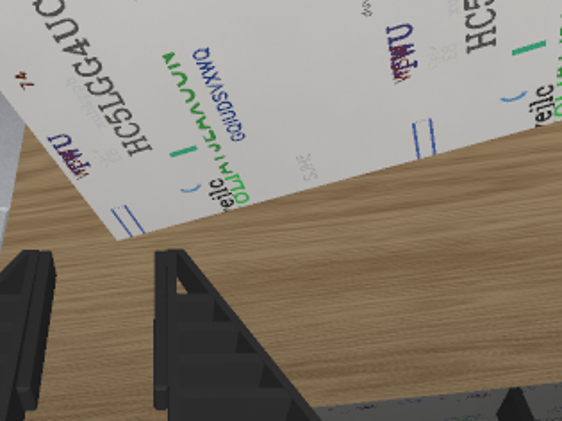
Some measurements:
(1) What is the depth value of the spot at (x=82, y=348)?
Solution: 28.4 cm, roughly.
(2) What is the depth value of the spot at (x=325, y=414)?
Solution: 231.1 cm, roughly.
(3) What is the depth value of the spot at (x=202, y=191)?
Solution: 18.3 cm, roughly.
